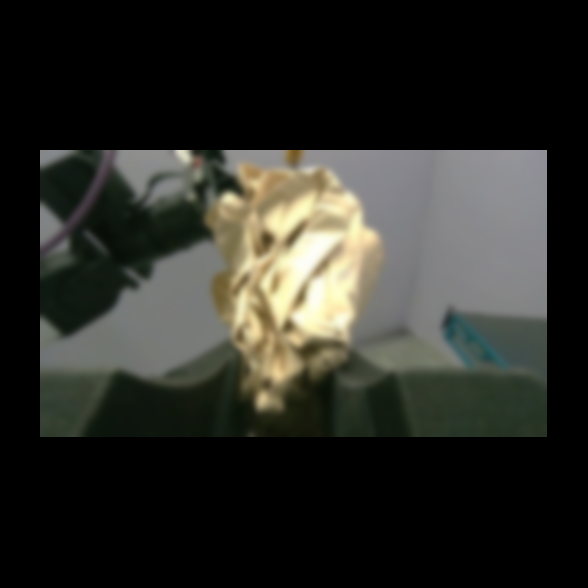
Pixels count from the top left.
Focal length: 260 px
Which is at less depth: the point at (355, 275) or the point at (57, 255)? point at (355, 275)
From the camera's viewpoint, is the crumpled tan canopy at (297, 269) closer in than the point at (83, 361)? Yes.
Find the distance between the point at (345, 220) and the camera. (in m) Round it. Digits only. 0.12
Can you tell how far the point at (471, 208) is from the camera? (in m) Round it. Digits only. 0.59
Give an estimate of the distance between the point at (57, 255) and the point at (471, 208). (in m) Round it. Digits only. 0.73
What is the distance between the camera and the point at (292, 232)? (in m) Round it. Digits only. 0.13
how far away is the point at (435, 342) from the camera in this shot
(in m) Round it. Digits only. 0.78
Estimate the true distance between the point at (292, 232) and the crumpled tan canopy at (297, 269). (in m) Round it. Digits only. 0.03
